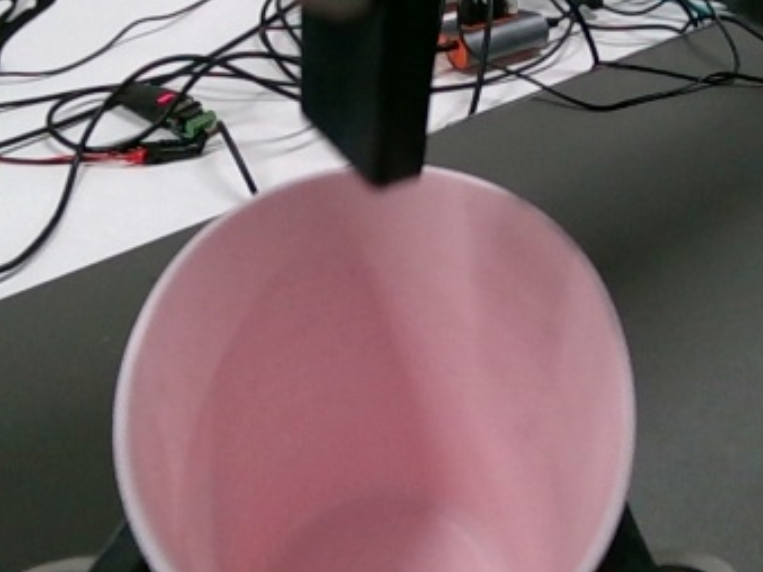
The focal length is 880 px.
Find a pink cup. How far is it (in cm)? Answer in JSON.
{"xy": [379, 408], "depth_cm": 17.4}
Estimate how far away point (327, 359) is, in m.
0.162
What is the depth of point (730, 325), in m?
0.518
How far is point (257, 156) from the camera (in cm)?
64.0
